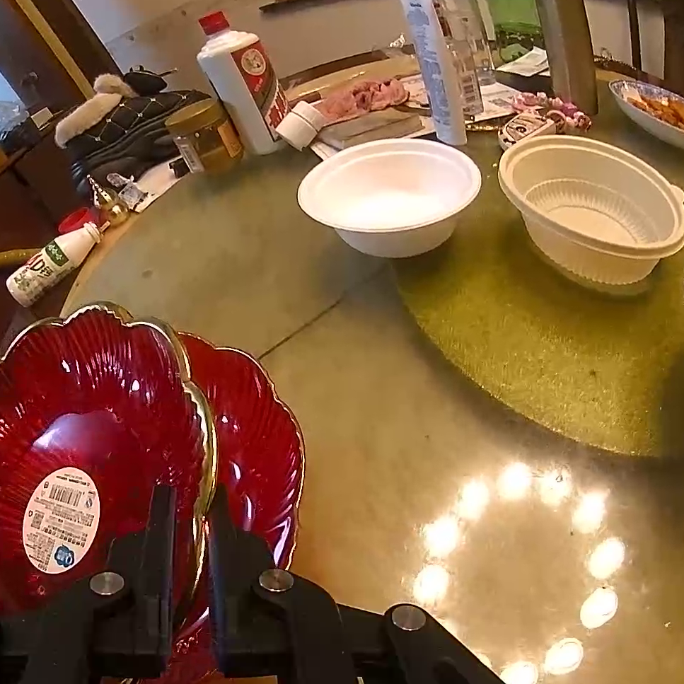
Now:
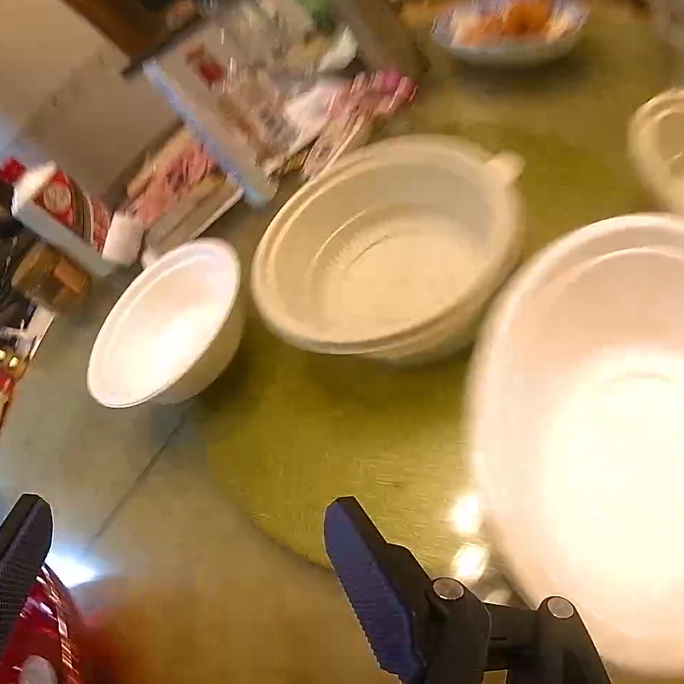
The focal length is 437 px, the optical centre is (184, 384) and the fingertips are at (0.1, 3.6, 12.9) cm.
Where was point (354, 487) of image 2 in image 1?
[558, 365]
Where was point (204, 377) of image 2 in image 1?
[418, 245]
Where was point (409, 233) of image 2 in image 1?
[591, 209]
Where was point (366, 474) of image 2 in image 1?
[566, 357]
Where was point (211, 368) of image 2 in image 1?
[427, 240]
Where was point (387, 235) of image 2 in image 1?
[575, 205]
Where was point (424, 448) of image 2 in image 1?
[608, 352]
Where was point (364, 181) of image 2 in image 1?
[578, 156]
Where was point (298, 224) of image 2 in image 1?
[525, 160]
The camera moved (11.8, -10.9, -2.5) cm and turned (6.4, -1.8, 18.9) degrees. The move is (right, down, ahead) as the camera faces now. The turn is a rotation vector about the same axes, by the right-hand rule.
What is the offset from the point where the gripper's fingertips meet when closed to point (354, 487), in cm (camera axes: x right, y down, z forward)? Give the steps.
Same point in image 1: (558, 365)
Lens distortion: too large to triangulate
Depth by eye ≈ 19.6 cm
Right of the camera ≈ 8.2 cm
Down from the camera ≈ 5.0 cm
From the fingertips = (right, down, depth) - fingertips = (8.2, 5.0, 19.6) - (0.1, 3.6, 12.9) = (8.1, 1.4, 6.7) cm
Between the fingers? no
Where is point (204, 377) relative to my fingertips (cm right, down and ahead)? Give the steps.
Same point in image 1: (418, 245)
Lens distortion: too large to triangulate
Depth by eye ≈ 26.4 cm
Right of the camera = (x - centre x) × depth / focal length = (204 - 184) × 26.4 / 437 = 1.2 cm
Down from the camera = (y - centre y) × depth / focal length = (377 - 384) × 26.4 / 437 = -0.4 cm
From the fingertips = (right, down, depth) - fingertips = (1.2, -0.4, 26.4) - (0.1, 3.6, 12.9) = (1.1, -4.0, 13.5) cm
Between the fingers? no
